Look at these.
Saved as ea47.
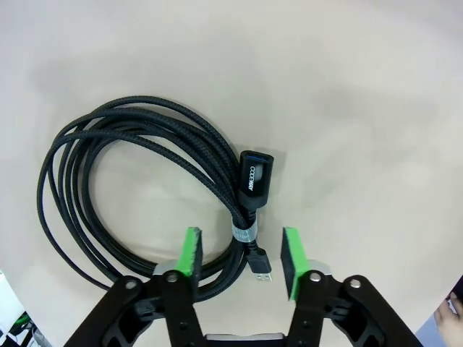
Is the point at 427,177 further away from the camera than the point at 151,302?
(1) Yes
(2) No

1

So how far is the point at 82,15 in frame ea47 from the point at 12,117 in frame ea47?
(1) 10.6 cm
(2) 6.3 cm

1

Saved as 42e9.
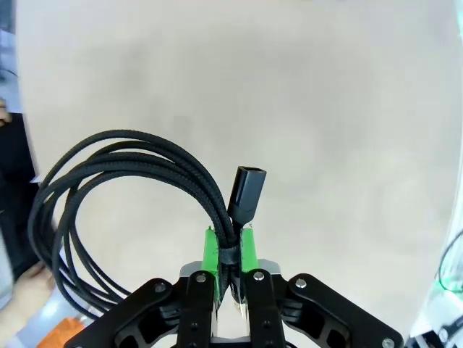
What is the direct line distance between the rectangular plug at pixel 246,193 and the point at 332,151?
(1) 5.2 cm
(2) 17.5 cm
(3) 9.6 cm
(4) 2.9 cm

2

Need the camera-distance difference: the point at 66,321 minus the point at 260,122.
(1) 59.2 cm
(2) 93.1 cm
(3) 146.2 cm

2

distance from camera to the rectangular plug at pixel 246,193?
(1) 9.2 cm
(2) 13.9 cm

2

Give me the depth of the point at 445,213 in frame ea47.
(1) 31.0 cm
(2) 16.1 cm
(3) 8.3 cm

2

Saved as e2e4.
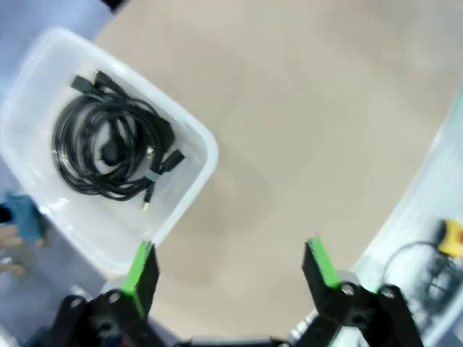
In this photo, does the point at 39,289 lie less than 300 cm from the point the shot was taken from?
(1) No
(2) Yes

2

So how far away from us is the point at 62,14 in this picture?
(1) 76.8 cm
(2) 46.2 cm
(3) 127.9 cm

3

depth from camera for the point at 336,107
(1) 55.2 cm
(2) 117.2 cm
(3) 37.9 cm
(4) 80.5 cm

3

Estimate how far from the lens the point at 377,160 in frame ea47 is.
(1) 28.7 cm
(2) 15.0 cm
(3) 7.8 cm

2

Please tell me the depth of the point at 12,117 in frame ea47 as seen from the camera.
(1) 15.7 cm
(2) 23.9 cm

1

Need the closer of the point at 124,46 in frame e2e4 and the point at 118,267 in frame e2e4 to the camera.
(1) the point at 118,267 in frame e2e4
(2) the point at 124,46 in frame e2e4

1

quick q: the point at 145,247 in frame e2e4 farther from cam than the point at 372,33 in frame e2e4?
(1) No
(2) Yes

1

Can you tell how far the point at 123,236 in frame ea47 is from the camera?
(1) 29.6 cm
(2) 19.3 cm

2

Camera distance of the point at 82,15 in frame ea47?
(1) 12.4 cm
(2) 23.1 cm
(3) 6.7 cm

1

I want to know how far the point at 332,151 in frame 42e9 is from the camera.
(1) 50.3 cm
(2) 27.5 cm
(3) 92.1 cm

2

